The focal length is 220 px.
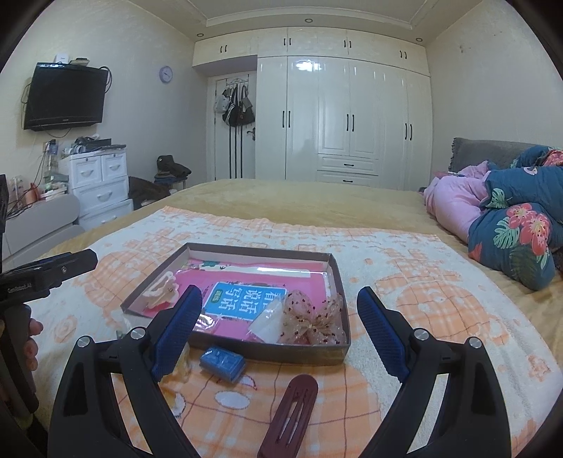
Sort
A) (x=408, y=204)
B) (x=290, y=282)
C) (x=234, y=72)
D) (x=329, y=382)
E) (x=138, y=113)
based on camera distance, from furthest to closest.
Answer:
(x=234, y=72) > (x=138, y=113) > (x=408, y=204) > (x=290, y=282) > (x=329, y=382)

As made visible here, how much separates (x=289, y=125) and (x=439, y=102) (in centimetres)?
204.3

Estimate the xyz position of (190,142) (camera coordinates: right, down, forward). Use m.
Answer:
(-1.295, -1.288, 2.772)

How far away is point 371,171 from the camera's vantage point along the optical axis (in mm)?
2471

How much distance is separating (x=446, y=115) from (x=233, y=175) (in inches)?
126.39

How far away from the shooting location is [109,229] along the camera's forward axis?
1.853 ft

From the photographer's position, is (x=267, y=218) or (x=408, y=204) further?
(x=408, y=204)

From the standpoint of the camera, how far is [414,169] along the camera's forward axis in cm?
233.3

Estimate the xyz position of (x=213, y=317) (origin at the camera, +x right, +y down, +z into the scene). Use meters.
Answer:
(-0.096, 0.123, 0.285)

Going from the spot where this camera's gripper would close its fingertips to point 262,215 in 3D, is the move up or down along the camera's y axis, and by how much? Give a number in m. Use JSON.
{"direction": "up", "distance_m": 0.094}

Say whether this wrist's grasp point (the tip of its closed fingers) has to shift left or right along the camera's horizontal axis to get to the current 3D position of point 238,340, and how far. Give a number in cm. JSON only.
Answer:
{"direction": "left", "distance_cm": 4.5}

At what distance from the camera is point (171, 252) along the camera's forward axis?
1.506ft

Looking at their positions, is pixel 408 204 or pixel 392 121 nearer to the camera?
pixel 408 204

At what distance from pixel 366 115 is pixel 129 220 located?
8.755 ft

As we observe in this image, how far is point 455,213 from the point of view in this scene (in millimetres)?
597

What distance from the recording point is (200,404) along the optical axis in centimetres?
15.3

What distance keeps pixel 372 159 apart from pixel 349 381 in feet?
8.868

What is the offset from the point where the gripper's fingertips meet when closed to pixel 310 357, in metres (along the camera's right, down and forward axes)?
(0.033, 0.102, 0.079)

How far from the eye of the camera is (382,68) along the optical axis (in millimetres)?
1958

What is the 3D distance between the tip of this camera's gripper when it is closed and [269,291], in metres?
0.229

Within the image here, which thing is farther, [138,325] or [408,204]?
[408,204]

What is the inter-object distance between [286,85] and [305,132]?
688 mm

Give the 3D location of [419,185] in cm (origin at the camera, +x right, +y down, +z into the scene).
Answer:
(184.7, -60.8, 238.5)

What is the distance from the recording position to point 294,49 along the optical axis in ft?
6.756

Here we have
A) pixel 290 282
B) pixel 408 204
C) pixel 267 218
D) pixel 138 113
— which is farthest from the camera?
pixel 138 113

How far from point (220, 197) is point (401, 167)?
237.7 centimetres

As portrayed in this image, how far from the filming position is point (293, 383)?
0.179m
